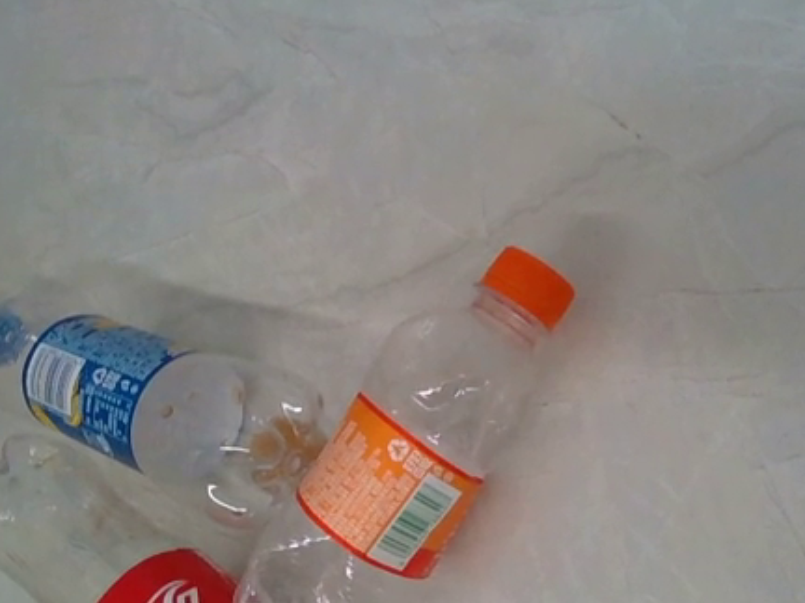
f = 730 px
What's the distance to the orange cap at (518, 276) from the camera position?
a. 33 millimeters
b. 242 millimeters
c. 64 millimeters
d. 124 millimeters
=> b.
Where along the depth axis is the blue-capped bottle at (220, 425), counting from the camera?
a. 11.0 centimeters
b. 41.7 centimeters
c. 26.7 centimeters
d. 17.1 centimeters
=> c.
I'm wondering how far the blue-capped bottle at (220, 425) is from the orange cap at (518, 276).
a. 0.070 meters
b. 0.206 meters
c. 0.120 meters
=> c.
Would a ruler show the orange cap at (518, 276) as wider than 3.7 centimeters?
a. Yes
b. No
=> b.
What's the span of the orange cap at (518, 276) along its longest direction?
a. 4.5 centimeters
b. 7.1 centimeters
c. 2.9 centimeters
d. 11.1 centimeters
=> c.
